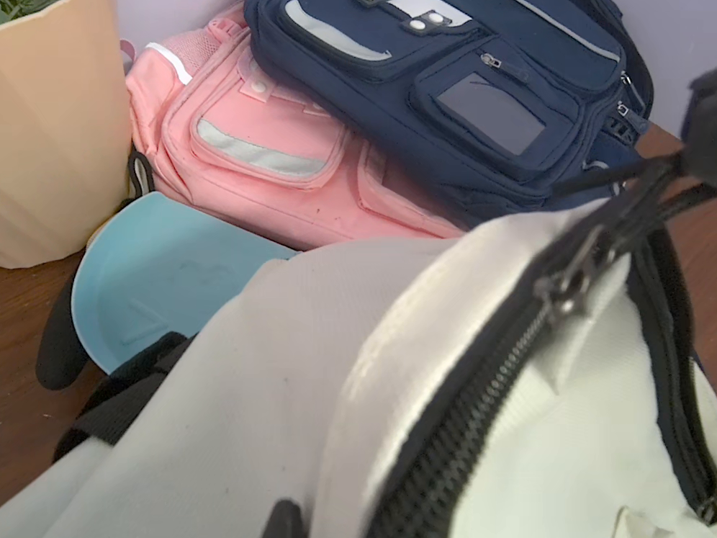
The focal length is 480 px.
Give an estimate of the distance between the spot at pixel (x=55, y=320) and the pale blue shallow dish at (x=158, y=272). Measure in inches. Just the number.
2.6

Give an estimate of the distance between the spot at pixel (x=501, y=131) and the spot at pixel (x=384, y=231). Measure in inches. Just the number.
4.5

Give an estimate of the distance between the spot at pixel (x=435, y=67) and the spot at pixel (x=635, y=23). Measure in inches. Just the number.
13.1

